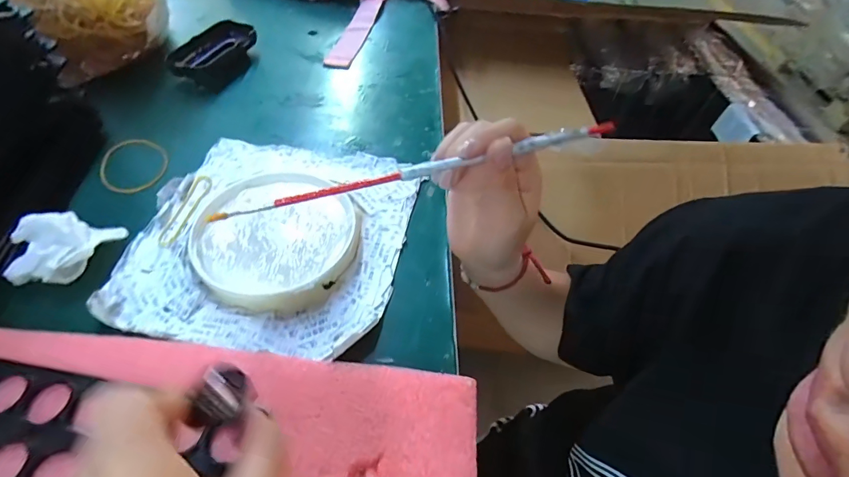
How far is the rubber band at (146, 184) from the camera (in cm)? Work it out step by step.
Endpoints: (99, 166), (168, 166)
True size ≈ 6.3 cm
Apparent size = 168 - 99 = 69 px
Focal length ≈ 410 px
Distance = focal length × true size / apparent size = 410 × 6.3 / 69 = 37.4 cm
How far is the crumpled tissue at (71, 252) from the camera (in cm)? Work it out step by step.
Endpoints: (10, 237), (128, 234)
True size ≈ 8.4 cm
Apparent size = √((128 - 10)² + (237 - 234)²) = 118 px
Distance = focal length × true size / apparent size = 410 × 8.4 / 118 = 29.2 cm
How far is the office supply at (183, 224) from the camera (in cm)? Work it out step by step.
Endpoints: (207, 176), (163, 246)
True size ≈ 6.8 cm
Apparent size = √((207 - 163)² + (246 - 176)²) = 83 px
Distance = focal length × true size / apparent size = 410 × 6.8 / 83 = 33.6 cm
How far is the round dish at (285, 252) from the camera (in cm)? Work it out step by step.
Endpoints: (187, 241), (361, 241)
True size ≈ 13.5 cm
Apparent size = 361 - 187 = 174 px
Distance = focal length × true size / apparent size = 410 × 13.5 / 174 = 31.8 cm
